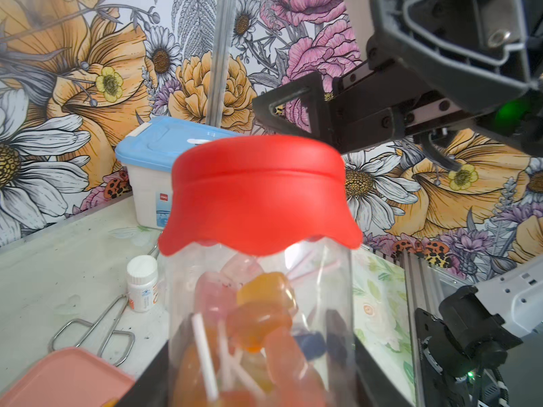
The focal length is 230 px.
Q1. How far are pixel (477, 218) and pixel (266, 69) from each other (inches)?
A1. 26.9 in

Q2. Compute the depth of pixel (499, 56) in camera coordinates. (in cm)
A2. 10.0 cm

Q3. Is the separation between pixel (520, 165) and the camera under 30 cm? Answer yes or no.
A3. No

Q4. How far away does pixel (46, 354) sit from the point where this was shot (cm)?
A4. 30.0 cm

